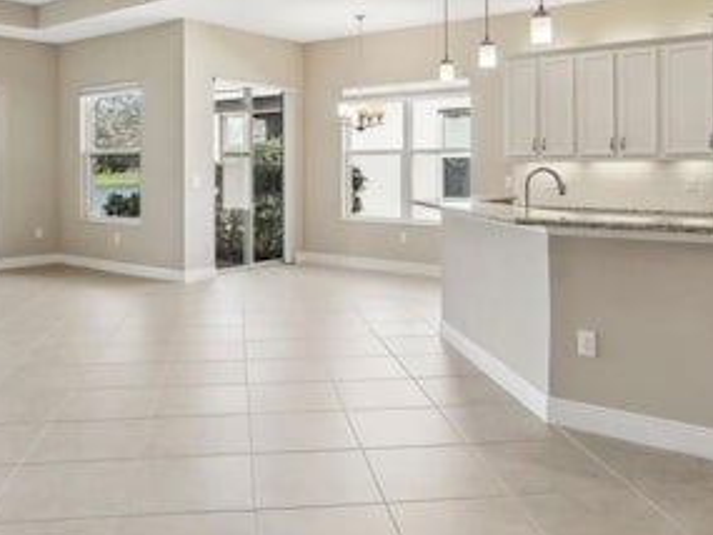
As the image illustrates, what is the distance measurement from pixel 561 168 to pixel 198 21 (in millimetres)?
4173

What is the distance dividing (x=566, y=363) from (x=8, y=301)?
5.14m

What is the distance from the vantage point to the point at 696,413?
3.25 metres

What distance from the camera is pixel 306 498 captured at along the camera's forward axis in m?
2.75

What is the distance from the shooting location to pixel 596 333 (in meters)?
3.42

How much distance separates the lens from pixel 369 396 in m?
3.87

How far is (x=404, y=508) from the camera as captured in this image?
2702 mm

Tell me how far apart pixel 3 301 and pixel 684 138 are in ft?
21.1

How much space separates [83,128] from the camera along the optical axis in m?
8.04

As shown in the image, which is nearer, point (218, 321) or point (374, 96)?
point (218, 321)

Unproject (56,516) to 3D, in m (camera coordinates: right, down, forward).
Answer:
(-1.14, 0.91, 2.55)

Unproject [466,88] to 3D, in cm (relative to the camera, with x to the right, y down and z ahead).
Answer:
(123, -208, 743)

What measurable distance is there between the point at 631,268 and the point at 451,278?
1.81 metres

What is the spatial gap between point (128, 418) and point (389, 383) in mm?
1498

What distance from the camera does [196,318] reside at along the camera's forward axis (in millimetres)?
5584

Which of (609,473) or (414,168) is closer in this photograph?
(609,473)

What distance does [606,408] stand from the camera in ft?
11.3

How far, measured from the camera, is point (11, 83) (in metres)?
7.68

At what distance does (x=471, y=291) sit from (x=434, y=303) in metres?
1.73

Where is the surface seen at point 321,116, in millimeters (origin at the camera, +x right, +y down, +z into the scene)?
(-481, -1994, 8313)

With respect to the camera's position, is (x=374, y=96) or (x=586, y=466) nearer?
(x=586, y=466)

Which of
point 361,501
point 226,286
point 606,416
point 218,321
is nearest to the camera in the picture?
point 361,501

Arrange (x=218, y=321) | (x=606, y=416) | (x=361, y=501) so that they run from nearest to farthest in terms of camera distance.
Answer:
1. (x=361, y=501)
2. (x=606, y=416)
3. (x=218, y=321)
